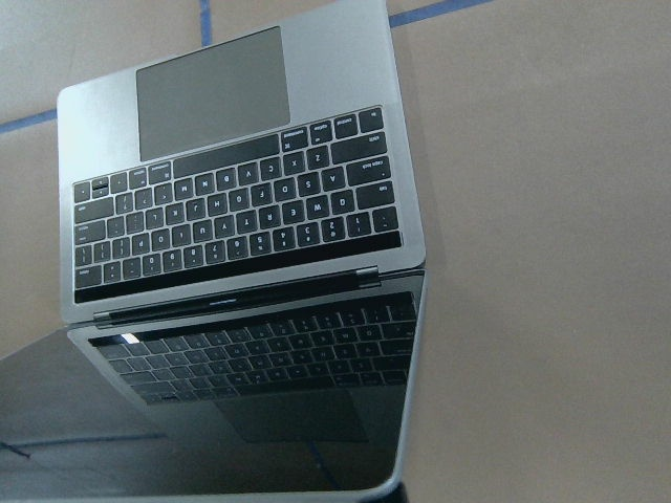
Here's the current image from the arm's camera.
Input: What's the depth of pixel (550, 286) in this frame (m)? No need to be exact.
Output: 0.31m
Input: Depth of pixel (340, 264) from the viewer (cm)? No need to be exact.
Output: 34cm
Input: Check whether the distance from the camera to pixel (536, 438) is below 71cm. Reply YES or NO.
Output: YES
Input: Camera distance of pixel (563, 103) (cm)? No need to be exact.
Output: 32cm
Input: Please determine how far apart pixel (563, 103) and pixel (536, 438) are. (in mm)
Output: 215mm
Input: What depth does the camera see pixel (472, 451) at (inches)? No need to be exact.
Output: 12in
